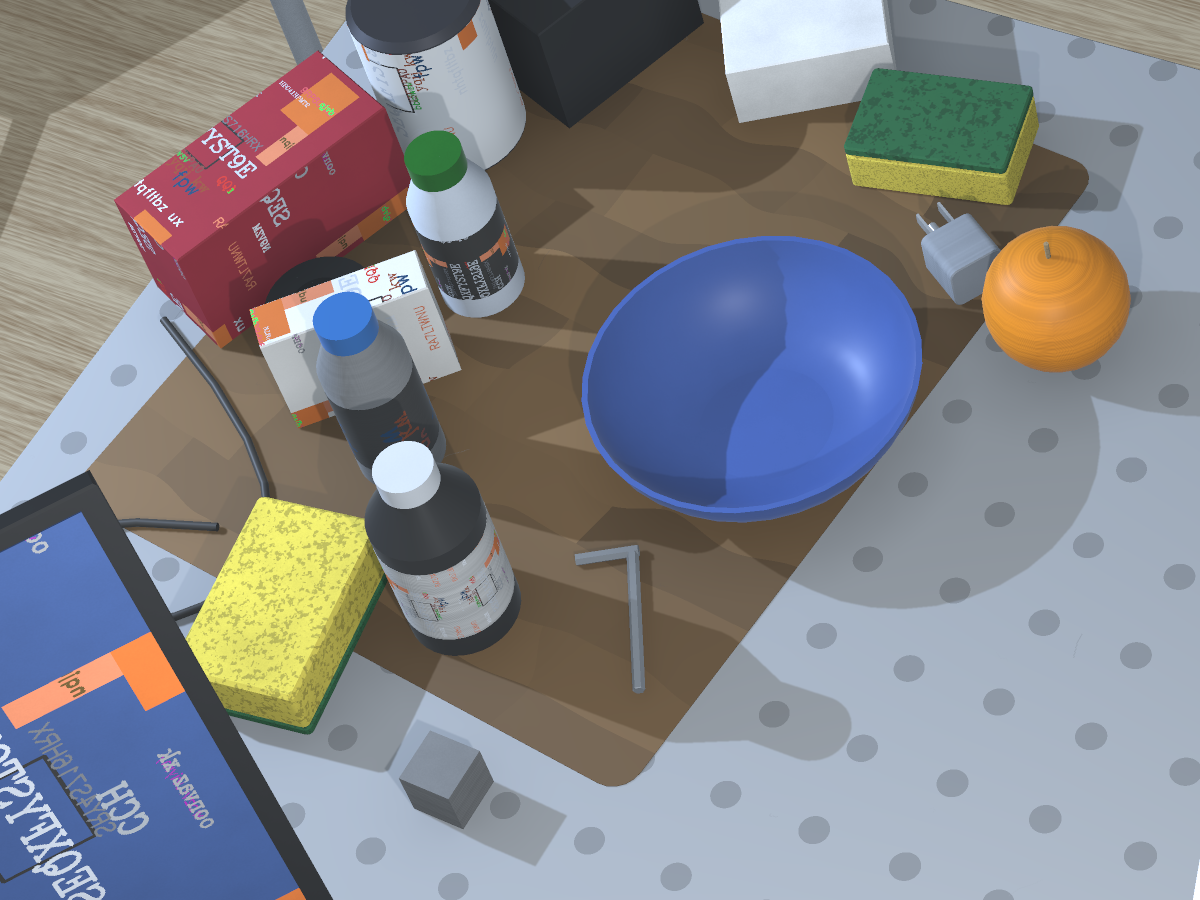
- Find the distance between the hex key at pixel <633, 603> and the camera. Use m. Round it.
- The z-distance from the camera to the hex key at pixel <633, 603> is 1.7m.
- For this image, determine the depth of the bottle at pixel <440, 551>. Use m. Round it.
- Judging by eye, the bottle at pixel <440, 551> is 1.7m from the camera.
- From where this photo was taken, how far away is the spot at <3, 522>? Use m. Round it.
- From the viewpoint of this photo, the spot at <3, 522> is 1.2m away.
- Estimate the camera's range to the sponge at pixel <942, 136>. Use m. Round it.
- The sponge at pixel <942, 136> sits 1.8m from the camera.
- Which of the spot at <116, 255> and the spot at <756, 465> is the camera farther from?
- Of the pair the spot at <116, 255> and the spot at <756, 465>, the one farther out is the spot at <116, 255>.
- The sponge at pixel <942, 136> and the spot at <756, 465>: distance? Use m. Round it.
- The vector from the sponge at pixel <942, 136> to the spot at <756, 465> has a length of 0.2m.
- Please tell me the depth of the spot at <510, 131> as seen from the camera. Use m. Round it.
- The distance from the camera to the spot at <510, 131> is 1.9m.
